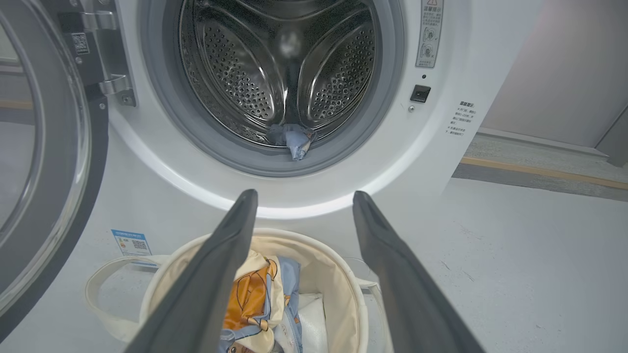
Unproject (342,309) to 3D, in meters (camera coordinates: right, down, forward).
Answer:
(0.047, 0.223, 0.384)

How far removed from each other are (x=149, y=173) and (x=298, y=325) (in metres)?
0.356

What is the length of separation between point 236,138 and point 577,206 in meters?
1.559

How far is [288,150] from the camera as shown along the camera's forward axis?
0.422 m

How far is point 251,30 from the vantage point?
56.8 centimetres

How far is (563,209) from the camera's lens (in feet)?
3.420

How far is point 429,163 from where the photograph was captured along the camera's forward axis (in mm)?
367

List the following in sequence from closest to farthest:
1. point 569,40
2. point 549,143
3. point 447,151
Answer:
1. point 447,151
2. point 569,40
3. point 549,143

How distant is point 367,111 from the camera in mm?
337

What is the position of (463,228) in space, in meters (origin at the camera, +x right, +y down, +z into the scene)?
(0.535, 0.207, 0.846)

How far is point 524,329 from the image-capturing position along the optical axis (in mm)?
562

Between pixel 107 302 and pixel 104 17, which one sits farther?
pixel 107 302

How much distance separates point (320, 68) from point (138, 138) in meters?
0.419

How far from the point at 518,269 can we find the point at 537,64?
940 mm

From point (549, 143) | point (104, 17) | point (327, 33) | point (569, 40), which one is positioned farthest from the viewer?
point (549, 143)

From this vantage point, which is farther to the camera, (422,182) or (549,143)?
(549,143)

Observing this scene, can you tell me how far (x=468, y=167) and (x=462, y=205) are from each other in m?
0.274

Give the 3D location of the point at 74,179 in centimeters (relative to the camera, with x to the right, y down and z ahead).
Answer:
(-21.1, 0.8, 20.4)

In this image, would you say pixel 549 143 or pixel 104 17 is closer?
pixel 104 17

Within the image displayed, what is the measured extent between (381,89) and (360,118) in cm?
4.9

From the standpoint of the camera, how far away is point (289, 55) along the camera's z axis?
588 millimetres

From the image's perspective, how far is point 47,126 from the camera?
0.210 meters

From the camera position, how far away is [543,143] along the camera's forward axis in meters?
1.280
